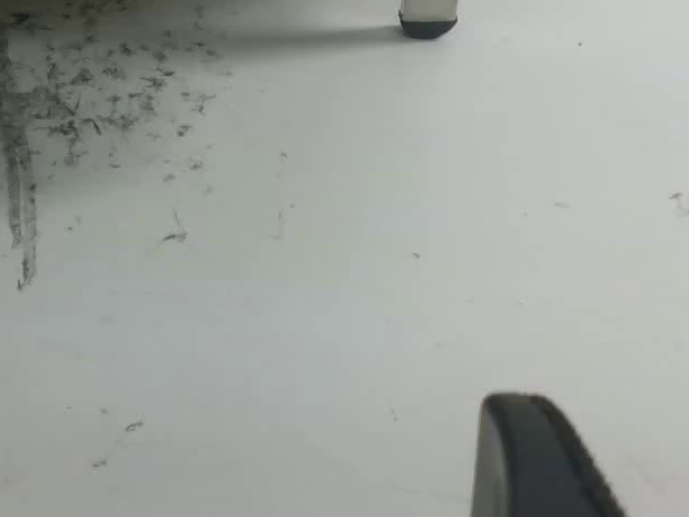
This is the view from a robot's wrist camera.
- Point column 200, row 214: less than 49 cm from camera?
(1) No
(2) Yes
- (2) Yes
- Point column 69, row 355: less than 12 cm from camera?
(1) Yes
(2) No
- (2) No
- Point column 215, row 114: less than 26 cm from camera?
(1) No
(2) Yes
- (1) No
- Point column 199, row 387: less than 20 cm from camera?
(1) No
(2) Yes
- (1) No
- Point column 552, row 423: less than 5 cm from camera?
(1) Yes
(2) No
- (2) No
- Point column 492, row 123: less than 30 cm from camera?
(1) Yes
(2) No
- (2) No
